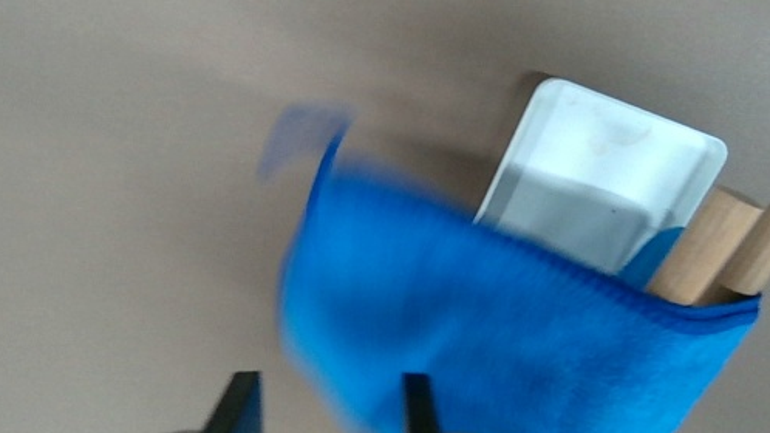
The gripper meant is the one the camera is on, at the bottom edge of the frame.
(1) Distance between end-effector fingertips and the towel near [517, 353]?
Solution: The straight-line distance between the gripper tips and the towel near [517, 353] is 8.2 cm.
